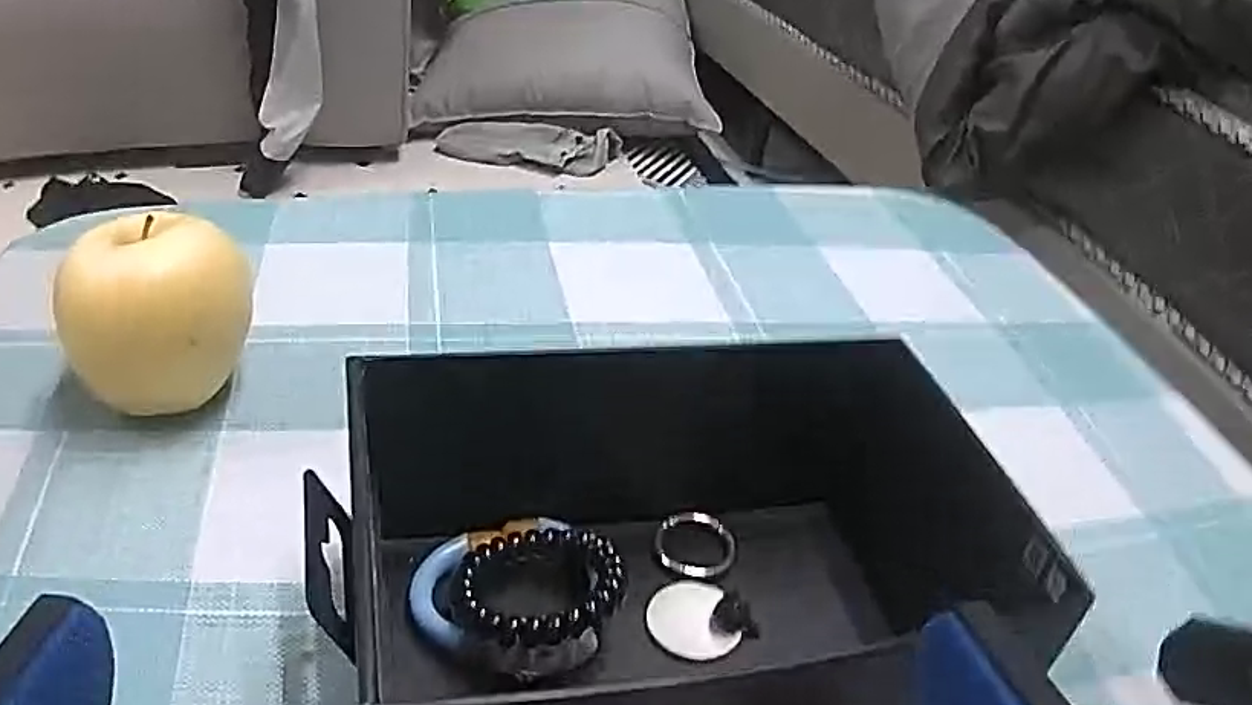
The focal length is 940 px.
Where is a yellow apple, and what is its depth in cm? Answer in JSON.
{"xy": [156, 289], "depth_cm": 30.2}
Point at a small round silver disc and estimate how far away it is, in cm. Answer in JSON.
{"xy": [682, 606], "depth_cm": 27.3}
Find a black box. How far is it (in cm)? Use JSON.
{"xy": [870, 517], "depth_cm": 28.9}
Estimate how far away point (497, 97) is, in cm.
142.7
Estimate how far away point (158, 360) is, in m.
0.307
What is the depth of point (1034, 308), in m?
0.452
